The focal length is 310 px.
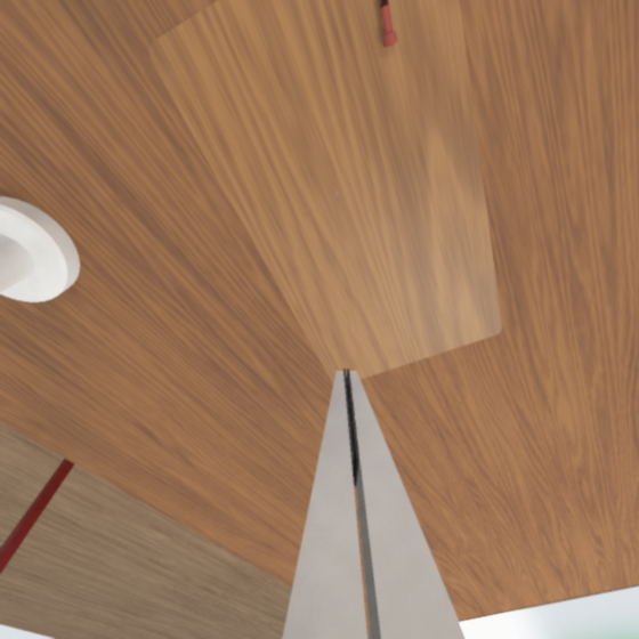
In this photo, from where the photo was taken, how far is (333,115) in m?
0.236

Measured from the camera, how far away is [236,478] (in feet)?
1.603

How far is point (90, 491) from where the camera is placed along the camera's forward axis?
1.743m

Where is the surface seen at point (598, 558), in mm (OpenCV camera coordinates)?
(615, 527, 694)

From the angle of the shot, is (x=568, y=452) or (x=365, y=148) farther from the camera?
(x=568, y=452)

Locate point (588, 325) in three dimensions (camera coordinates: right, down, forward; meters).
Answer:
(0.298, 0.007, 0.349)

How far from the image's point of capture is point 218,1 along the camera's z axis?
20.1 centimetres

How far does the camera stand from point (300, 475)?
0.489 m

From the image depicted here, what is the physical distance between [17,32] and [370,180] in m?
0.257

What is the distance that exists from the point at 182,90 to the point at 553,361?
460 millimetres

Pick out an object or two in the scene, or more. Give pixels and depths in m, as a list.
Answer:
- bolt (387, 24): 0.204 m

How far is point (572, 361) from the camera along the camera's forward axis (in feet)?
1.236

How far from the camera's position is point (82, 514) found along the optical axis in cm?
187.0

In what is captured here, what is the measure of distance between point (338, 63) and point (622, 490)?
2.502ft

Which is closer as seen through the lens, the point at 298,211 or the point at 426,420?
the point at 298,211

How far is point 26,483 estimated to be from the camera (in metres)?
1.685

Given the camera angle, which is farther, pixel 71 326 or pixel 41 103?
pixel 71 326

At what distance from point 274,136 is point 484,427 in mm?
440
